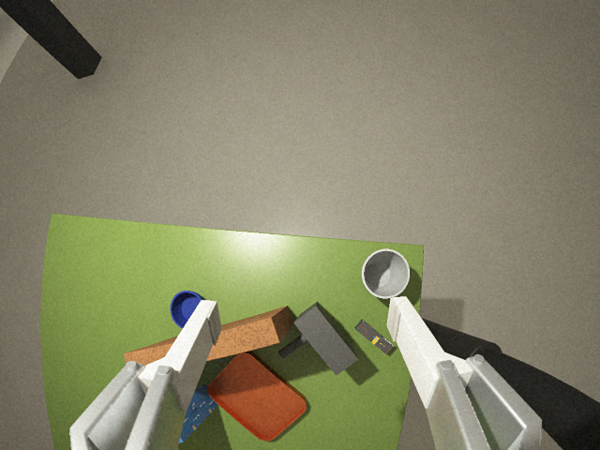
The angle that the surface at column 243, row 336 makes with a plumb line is 90 deg.
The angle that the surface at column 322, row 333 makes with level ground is 0 deg.
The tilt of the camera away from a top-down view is 12 deg.
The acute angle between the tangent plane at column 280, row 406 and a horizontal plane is 0 deg.
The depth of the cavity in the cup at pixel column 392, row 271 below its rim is 7.2 cm.
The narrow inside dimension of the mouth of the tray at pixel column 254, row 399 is 12.5 cm.
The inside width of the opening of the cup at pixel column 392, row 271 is 7.2 cm.
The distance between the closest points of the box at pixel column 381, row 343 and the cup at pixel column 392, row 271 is 5.5 cm.
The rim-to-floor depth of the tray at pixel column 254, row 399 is 1.8 cm.
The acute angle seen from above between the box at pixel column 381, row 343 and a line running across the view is 41 deg.
